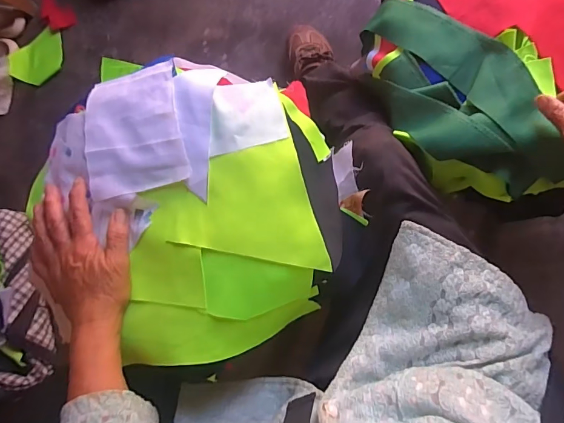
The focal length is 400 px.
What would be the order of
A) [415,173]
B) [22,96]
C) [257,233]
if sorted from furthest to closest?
[22,96]
[415,173]
[257,233]

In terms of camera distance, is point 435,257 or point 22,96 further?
point 22,96

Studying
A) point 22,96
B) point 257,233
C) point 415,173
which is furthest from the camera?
point 22,96

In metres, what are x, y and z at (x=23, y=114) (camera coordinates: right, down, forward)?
(-0.622, -0.240, 0.974)

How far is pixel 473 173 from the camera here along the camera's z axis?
48.6 centimetres

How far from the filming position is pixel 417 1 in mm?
524

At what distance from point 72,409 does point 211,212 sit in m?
0.207

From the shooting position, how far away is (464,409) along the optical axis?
13.68 inches

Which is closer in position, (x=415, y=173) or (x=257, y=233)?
(x=257, y=233)

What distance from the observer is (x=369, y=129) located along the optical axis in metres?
0.497

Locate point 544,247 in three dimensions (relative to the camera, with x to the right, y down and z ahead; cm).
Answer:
(55.0, 7.2, 82.0)

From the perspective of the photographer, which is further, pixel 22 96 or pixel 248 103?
pixel 22 96

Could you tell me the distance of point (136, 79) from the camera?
1.509 feet

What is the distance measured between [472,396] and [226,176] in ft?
1.010

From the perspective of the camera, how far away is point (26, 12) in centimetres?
94.2

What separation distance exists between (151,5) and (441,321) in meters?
0.908

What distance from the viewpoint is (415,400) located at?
365mm

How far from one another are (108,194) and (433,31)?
1.493 feet

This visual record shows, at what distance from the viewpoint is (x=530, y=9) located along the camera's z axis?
1.543ft

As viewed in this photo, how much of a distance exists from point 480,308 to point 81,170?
0.455 meters

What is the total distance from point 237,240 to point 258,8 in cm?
69.4

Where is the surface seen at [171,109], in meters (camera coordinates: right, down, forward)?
(-0.119, -0.113, 0.431)

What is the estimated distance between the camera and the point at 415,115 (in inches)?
19.94
